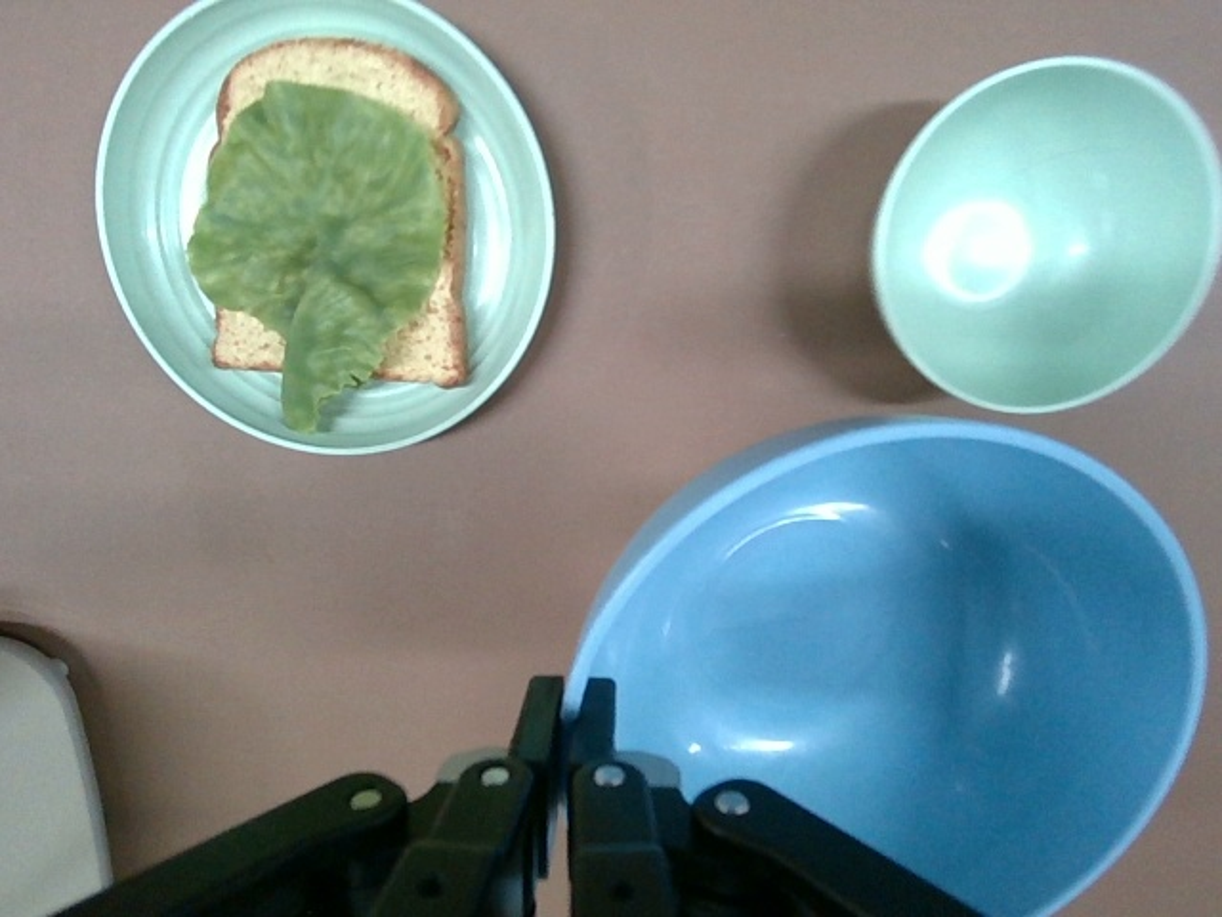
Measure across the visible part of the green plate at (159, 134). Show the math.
Real span ~ 20.0 cm
Edge pixels: (100, 227), (554, 227)
Span in pixels = 554 - 100 = 454 px
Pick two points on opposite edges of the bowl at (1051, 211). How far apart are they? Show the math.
Real span ~ 13.6 cm
Edge pixels: (1047, 60), (1047, 409)
Span in pixels = 409 - 60 = 349 px
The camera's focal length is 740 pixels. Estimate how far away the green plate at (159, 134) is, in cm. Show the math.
Depth = focal length * real span / span in pixels = 740 * 20.0 / 454 = 32.6 cm
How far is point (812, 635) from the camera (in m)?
0.196
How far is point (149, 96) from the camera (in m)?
0.316
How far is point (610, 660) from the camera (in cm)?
17.3
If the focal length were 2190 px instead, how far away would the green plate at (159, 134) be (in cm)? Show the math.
Depth = focal length * real span / span in pixels = 2190 * 20.0 / 454 = 96.5 cm
